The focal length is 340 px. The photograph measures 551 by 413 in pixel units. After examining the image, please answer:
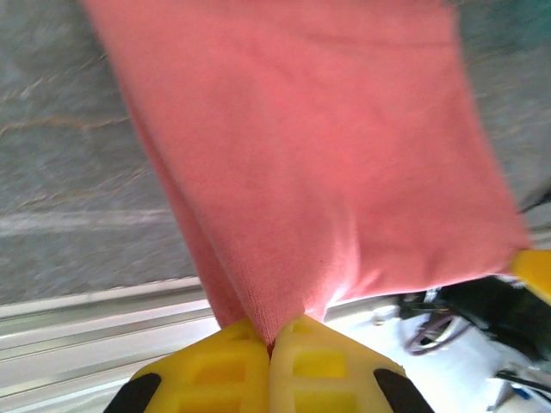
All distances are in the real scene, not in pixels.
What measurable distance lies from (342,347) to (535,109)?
477 mm

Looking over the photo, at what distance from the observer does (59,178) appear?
0.193m

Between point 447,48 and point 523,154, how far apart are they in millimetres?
231

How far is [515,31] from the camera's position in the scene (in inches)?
13.39

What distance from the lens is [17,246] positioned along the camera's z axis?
0.195 metres

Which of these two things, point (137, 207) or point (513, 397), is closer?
point (137, 207)

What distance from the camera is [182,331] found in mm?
270

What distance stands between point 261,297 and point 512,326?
365 millimetres

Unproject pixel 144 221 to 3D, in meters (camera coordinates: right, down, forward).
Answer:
(-0.085, 0.009, 0.225)

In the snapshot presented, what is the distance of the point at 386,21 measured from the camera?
0.255 m

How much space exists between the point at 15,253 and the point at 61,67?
10.9 centimetres

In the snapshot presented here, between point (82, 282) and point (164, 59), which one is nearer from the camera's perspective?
point (164, 59)

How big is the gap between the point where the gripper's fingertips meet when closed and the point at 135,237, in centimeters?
16.2

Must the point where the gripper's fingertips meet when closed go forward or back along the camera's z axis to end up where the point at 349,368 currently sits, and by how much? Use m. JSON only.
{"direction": "back", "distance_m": 0.029}

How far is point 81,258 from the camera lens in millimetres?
214

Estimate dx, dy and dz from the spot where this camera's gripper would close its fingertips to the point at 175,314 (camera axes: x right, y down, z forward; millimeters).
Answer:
(-76, 48, 168)

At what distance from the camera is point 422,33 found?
275 millimetres

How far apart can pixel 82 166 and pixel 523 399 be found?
99.4 centimetres

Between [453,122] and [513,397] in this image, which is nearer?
[453,122]

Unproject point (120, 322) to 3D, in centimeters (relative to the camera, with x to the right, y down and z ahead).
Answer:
(-10.8, 8.2, 24.1)

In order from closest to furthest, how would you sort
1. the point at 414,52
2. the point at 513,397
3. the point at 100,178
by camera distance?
the point at 100,178 < the point at 414,52 < the point at 513,397

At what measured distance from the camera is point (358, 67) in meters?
0.246

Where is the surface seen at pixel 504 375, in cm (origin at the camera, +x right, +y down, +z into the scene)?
(45.3, 32.6, 65.1)

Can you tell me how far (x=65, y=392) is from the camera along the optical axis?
238mm

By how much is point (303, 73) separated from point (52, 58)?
0.470ft

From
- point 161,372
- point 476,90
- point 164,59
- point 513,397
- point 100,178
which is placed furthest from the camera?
point 513,397

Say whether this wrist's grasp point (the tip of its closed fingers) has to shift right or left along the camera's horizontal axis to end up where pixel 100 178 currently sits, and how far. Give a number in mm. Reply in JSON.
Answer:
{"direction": "left", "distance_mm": 104}
